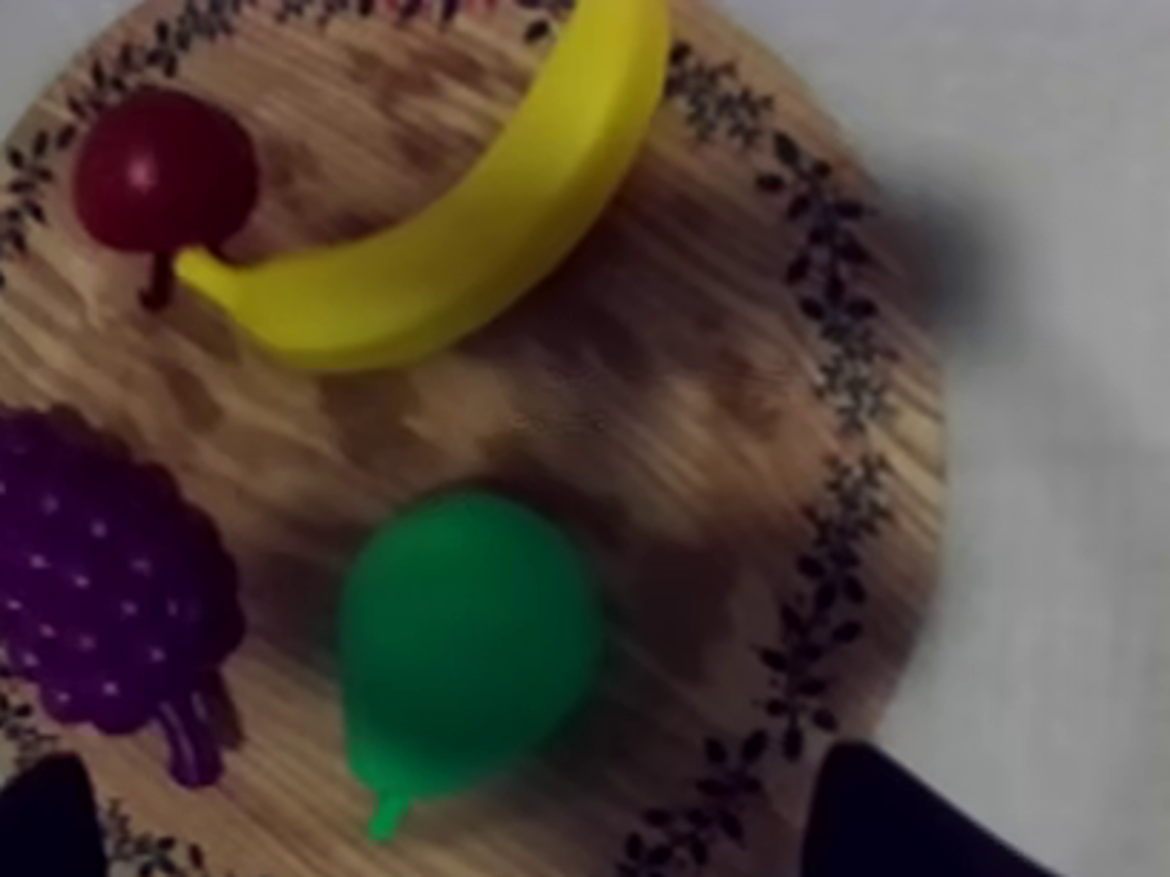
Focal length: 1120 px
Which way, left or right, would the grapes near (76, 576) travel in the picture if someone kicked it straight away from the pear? Left
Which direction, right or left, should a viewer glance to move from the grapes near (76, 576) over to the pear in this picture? Right
